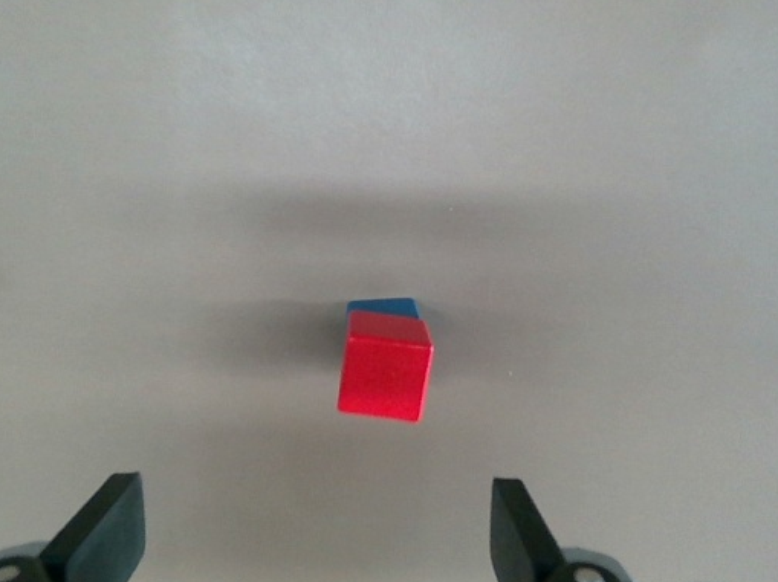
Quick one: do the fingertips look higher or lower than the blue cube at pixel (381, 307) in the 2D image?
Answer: lower
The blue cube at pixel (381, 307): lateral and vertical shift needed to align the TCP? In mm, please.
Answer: 27 right; 6 up
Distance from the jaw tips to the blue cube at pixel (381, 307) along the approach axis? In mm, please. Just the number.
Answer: 258
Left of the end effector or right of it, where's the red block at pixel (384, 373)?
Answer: right
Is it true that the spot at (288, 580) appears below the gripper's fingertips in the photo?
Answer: yes
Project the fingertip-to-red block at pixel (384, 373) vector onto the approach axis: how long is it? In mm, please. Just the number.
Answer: 177
